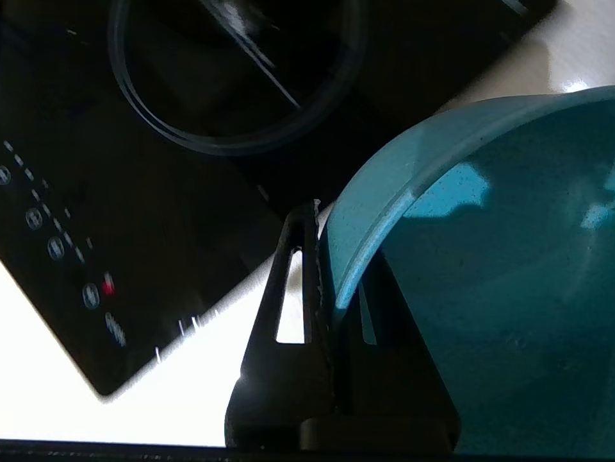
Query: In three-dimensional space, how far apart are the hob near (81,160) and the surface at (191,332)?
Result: 175 mm
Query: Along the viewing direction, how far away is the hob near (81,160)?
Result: 344 mm
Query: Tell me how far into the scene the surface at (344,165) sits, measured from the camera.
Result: 320 mm
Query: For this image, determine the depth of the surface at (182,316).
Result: 331 mm
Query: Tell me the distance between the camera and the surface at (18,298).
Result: 345 mm
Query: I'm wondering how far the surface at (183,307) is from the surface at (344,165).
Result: 171 mm
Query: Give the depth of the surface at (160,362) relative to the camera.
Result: 332 mm
